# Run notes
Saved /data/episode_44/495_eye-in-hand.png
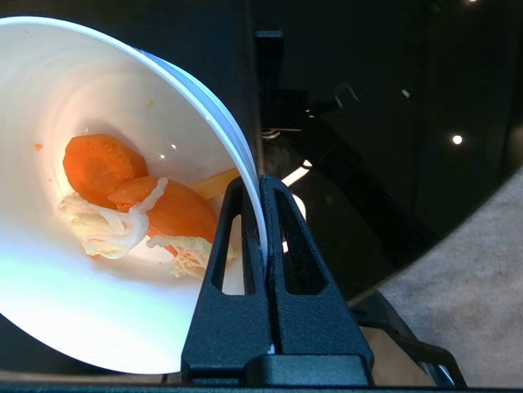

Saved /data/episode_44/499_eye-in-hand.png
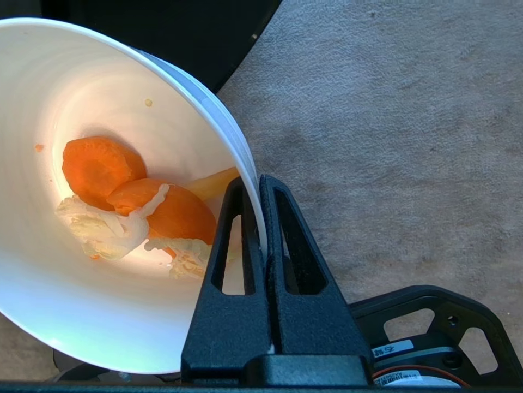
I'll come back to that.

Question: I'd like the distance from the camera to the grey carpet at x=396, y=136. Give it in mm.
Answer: About 685 millimeters.

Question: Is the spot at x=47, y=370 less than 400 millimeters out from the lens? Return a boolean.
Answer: False

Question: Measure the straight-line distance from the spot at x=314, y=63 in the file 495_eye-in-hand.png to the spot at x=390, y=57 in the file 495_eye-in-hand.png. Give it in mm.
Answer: The distance is about 47 millimeters.

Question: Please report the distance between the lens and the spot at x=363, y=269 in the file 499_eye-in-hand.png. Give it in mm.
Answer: It's 789 millimeters away.

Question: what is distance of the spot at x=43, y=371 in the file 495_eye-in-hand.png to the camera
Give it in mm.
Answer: I'd estimate 343 millimeters.

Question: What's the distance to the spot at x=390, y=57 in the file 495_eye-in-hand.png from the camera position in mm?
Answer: Approximately 232 millimeters.

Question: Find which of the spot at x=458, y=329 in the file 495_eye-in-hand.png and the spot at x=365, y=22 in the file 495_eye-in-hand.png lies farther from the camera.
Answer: Farther: the spot at x=458, y=329 in the file 495_eye-in-hand.png

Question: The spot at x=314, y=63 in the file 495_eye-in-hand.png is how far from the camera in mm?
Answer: Estimated at 233 millimeters.

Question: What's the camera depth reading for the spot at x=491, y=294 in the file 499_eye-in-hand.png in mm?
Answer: Its depth is about 788 millimeters.

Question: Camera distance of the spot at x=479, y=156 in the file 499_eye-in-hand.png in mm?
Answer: Looks like 683 millimeters.

